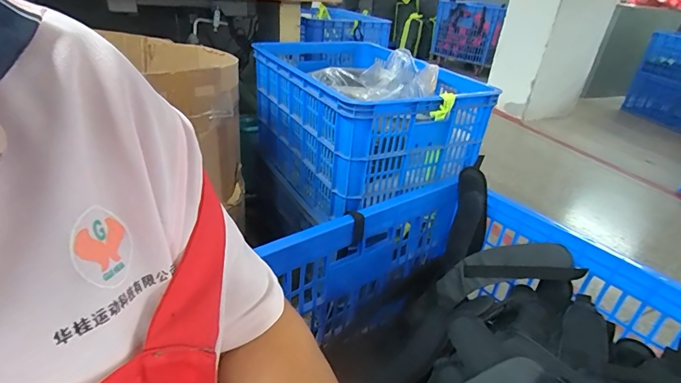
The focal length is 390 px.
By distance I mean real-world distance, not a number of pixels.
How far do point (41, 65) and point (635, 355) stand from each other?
0.88 m

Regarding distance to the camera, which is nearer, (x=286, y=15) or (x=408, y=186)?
(x=408, y=186)

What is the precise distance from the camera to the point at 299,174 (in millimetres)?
997

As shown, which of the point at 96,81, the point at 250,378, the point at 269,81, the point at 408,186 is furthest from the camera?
the point at 269,81

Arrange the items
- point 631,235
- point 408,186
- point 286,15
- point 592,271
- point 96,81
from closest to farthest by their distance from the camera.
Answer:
point 96,81, point 592,271, point 408,186, point 286,15, point 631,235

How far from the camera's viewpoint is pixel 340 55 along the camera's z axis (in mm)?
1243

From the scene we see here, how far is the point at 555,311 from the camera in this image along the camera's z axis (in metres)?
0.72

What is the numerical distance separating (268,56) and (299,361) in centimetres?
86.5

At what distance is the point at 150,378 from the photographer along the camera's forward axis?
18.8 centimetres

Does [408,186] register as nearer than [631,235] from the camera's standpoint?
Yes

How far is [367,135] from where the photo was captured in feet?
2.48

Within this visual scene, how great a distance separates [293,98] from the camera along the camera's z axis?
950mm

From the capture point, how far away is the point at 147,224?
0.20 meters

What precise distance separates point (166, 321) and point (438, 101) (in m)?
0.69

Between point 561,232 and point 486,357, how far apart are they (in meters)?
0.28

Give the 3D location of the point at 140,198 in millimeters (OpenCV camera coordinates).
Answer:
(-102, 4, 201)

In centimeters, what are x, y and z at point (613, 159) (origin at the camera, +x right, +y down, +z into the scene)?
(137.5, -16.2, 196.9)

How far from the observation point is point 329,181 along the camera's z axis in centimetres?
85.5

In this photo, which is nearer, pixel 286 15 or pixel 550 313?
pixel 550 313

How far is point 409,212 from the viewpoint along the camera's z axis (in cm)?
79.9

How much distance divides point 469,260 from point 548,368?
28.0cm

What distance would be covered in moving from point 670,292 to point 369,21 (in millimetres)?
1443

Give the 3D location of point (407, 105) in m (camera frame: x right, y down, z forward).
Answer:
(0.128, -0.166, 0.753)
